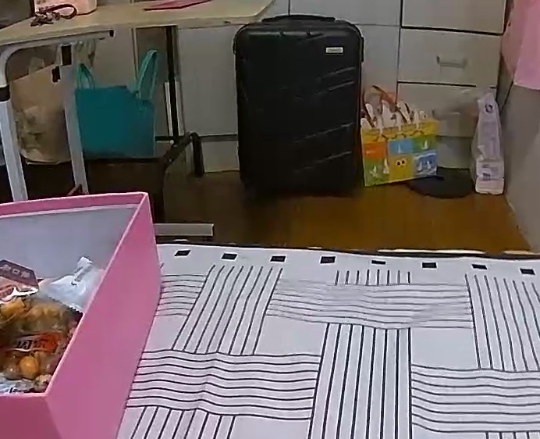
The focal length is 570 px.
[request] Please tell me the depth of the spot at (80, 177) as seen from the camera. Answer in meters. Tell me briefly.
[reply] Estimated at 1.50 m.
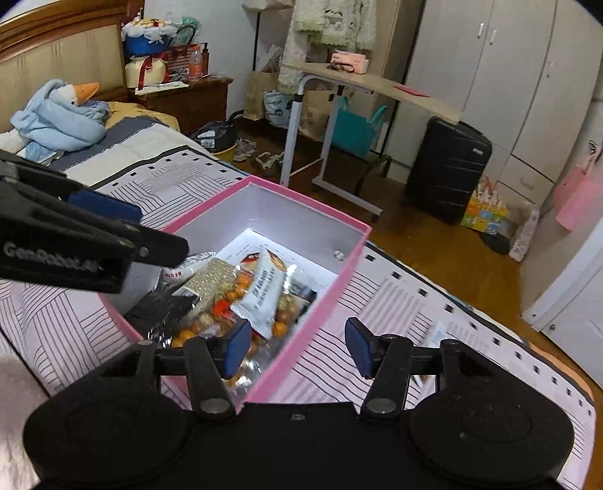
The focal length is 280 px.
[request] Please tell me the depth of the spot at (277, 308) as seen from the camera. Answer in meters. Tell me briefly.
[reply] Estimated at 0.30 m.
